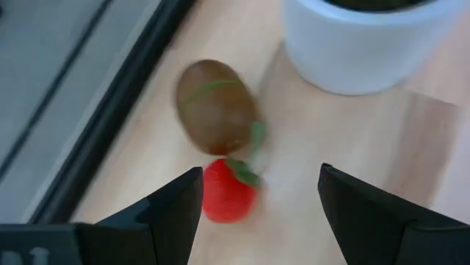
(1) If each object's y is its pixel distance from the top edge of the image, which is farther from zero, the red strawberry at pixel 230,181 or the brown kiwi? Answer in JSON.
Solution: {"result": "the red strawberry"}
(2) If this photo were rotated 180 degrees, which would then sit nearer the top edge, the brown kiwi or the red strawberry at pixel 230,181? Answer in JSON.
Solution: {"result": "the red strawberry"}
